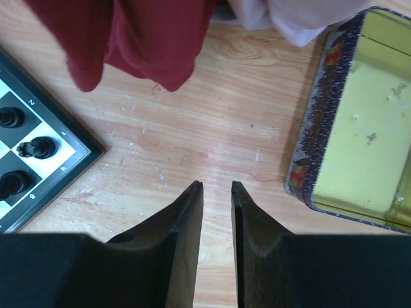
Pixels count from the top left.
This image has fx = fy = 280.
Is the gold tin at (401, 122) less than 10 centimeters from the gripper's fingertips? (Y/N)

N

